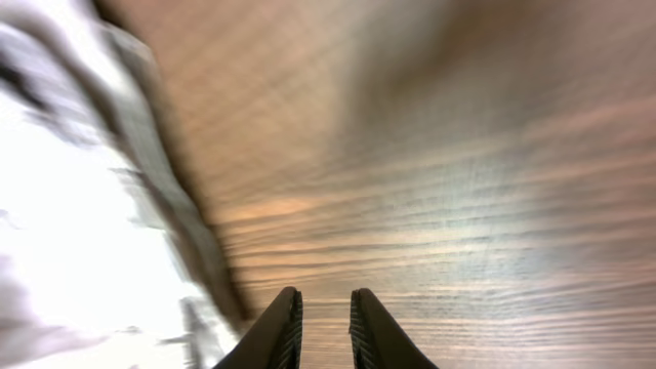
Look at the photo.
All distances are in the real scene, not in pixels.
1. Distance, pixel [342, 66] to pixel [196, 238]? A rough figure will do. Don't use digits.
fourteen centimetres
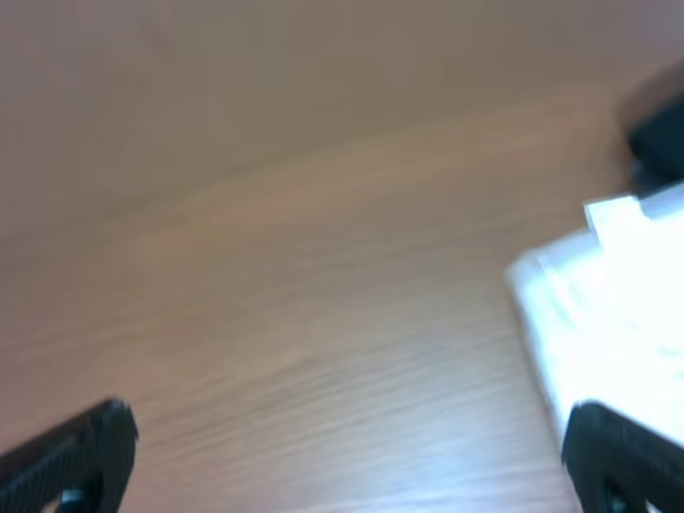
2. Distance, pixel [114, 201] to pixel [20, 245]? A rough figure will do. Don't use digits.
fifteen centimetres
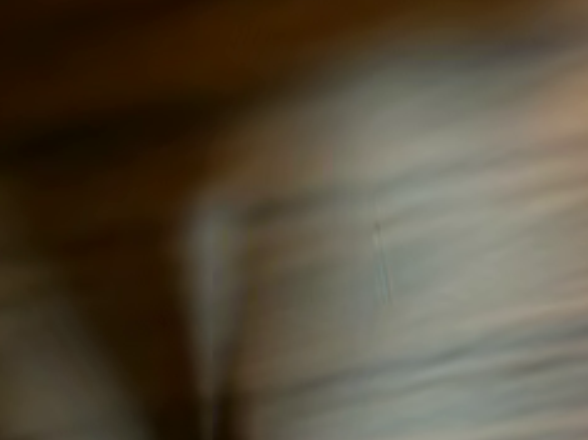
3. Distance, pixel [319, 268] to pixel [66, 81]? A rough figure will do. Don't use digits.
three centimetres
